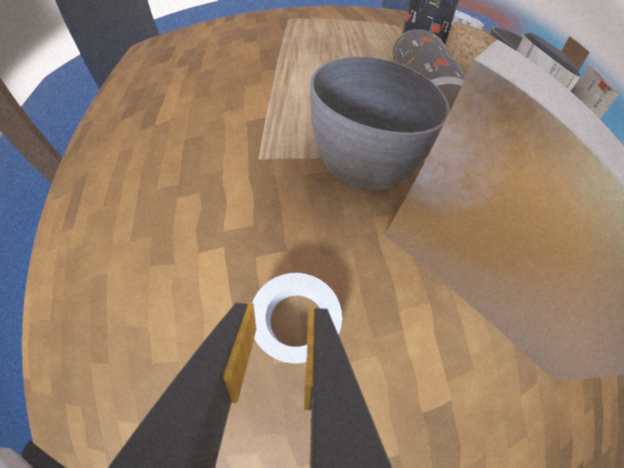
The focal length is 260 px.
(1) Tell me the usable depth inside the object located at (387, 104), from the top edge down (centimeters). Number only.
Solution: 6
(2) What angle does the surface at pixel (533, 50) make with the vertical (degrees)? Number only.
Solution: 1
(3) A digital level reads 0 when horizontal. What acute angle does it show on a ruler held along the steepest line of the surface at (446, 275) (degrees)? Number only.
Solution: 90
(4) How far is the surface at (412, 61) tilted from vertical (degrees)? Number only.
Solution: 32
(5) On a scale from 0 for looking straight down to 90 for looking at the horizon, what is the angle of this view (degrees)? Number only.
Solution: 25
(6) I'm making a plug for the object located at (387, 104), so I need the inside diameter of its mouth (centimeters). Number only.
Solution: 9
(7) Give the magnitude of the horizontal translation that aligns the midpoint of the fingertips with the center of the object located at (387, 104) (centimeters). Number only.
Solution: 15
